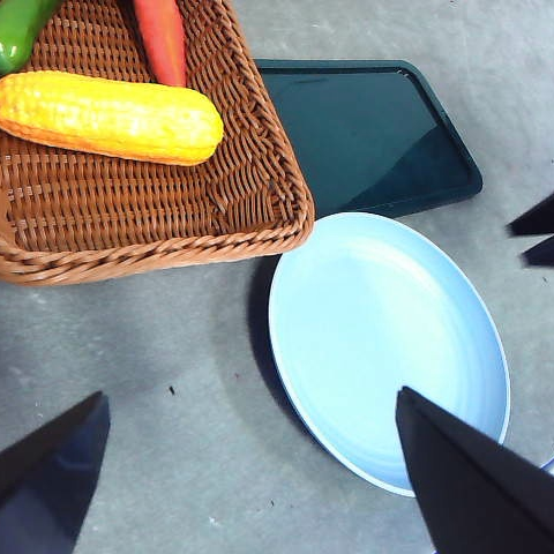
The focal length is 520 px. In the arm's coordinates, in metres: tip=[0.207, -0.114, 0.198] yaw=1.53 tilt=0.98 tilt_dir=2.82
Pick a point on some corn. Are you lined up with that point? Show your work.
Corn: at (102, 115)
Where the gripper would land if lowered straight down: (117, 516)
Gap right in the image: about -0.049 m
Gap up in the image: about 0.195 m
Image right, in the arm's axes = (cos(yaw), sin(yaw)) = (cos(1.53), sin(1.53)) = (0.041, 0.999)
Image up, in the arm's axes = (-sin(yaw), cos(yaw)) = (-0.999, 0.041)
Move = gap right * image right + gap up * image up = -0.049 * (0.041, 0.999) + 0.195 * (-0.999, 0.041) = (-0.197, -0.041) m
Target = tip + move = (0.207, -0.114) + (-0.197, -0.041) = (0.010, -0.155) m
Distance to move = sqrt((-0.197)^2 + (-0.041)^2) = 0.201 m
Lined up (within 0.02 m)? 0.201 >= 0.02, so no
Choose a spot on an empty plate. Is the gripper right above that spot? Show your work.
Empty plate: at (387, 347)
Where the gripper would land if lowered straight down: (117, 516)
Gap right in the image: about 0.178 m
Gap up in the image: about 0.121 m
Image right, in the arm's axes = (cos(yaw), sin(yaw)) = (cos(1.53), sin(1.53)) = (0.041, 0.999)
Image up, in the arm's axes = (-sin(yaw), cos(yaw)) = (-0.999, 0.041)
Move = gap right * image right + gap up * image up = 0.178 * (0.041, 0.999) + 0.121 * (-0.999, 0.041) = (-0.114, 0.183) m
Target = tip + move = (0.207, -0.114) + (-0.114, 0.183) = (0.093, 0.069) m
Distance to move = sqrt((-0.114)^2 + 0.183^2) = 0.216 m
Lined up (within 0.02 m)? 0.216 >= 0.02, so no
